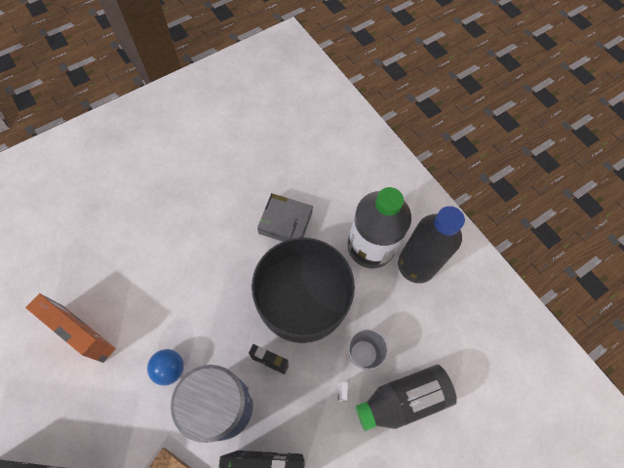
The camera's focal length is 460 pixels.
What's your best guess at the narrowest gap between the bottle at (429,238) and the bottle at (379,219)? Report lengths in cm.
0.7 cm.
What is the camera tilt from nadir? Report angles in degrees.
23°.
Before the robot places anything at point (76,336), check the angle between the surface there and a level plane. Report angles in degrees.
0°.
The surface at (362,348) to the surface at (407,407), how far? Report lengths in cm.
9.5 cm.
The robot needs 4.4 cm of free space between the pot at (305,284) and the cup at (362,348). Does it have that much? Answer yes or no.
No.
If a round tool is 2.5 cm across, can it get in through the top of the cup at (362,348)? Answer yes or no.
Yes.
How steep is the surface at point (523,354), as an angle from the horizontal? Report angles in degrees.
0°.
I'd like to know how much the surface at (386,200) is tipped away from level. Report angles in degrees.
0°.
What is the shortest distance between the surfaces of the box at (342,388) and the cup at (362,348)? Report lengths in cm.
2.3 cm.
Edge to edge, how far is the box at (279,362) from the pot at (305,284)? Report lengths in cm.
2.5 cm.
